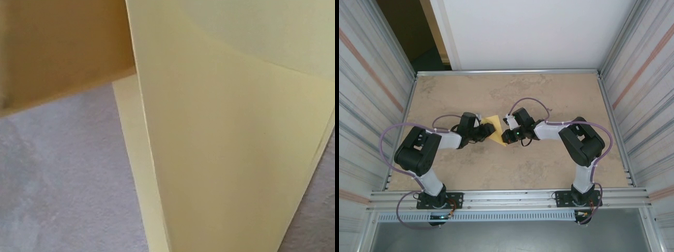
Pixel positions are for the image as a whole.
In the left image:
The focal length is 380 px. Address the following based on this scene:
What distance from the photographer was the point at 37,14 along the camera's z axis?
0.217 feet

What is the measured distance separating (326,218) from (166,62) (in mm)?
63

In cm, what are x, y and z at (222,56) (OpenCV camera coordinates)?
(1.6, -2.0, 11.3)

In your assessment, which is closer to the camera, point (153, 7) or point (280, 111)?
point (280, 111)

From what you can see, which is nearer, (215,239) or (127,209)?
(215,239)

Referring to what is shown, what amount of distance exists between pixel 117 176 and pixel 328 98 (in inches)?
2.96

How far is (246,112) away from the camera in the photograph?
0.350ft

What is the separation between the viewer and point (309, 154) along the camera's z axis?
0.317 feet

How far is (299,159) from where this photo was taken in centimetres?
9.8

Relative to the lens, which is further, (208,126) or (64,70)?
(208,126)

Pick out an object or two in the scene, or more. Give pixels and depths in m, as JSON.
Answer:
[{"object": "paper plane", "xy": [255, 80], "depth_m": 0.107}]

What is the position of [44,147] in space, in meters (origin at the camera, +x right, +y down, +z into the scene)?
(-0.052, 0.009, 0.162)

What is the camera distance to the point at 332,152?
94mm

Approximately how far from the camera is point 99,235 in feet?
0.45

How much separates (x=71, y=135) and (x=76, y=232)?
3.8 cm

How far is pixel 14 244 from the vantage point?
169 millimetres

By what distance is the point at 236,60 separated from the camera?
0.11m
